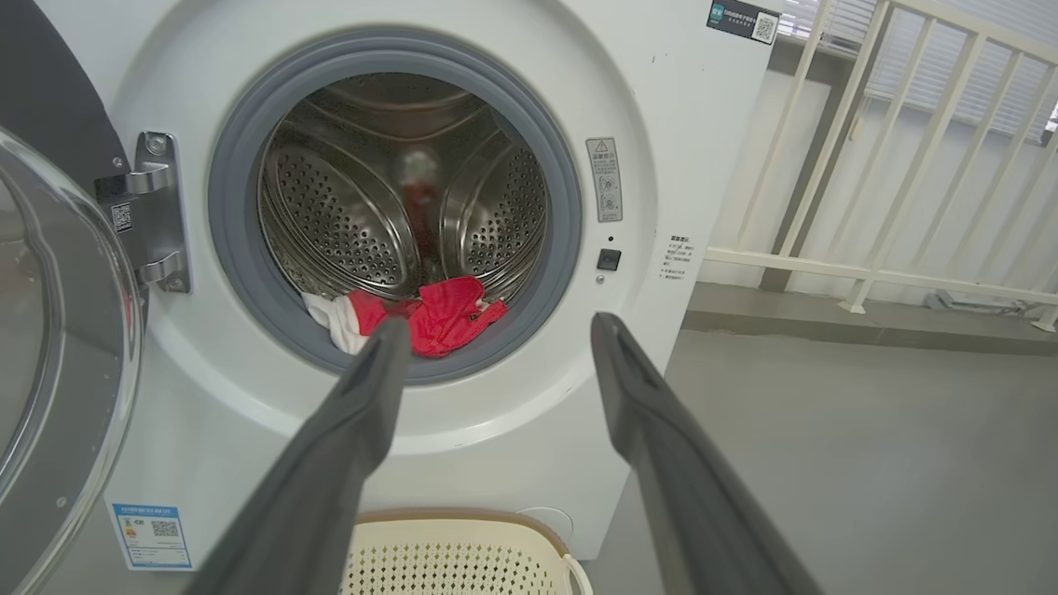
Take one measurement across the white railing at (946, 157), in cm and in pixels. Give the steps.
True size: about 86.9 cm
Opposite edges: (907, 285), (989, 23)
Apparent size = sqrt((989 - 907)^2 + (285 - 23)^2) = 275 px
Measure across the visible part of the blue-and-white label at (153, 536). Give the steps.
True size: about 7.1 cm
Opposite edges: (120, 536), (184, 536)
Apparent size = 184 - 120 = 64 px
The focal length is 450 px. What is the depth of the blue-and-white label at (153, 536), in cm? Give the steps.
Depth = focal length * true size / apparent size = 450 * 7.1 / 64 = 49.9 cm
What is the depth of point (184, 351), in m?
0.421
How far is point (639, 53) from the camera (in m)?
0.373
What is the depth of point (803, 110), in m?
1.464
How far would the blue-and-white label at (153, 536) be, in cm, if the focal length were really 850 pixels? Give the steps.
Depth = focal length * true size / apparent size = 850 * 7.1 / 64 = 94.3 cm
